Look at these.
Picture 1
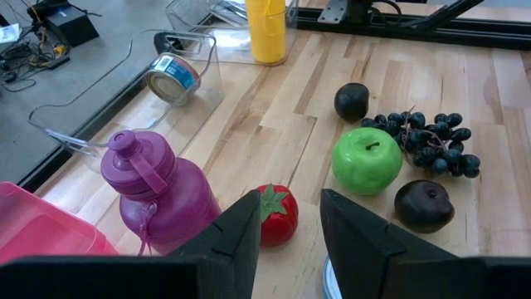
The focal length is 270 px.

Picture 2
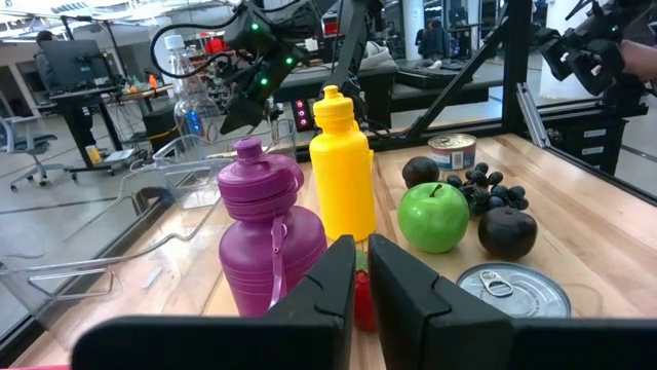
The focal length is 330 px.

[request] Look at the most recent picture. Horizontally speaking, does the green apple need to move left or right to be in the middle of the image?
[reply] Left.
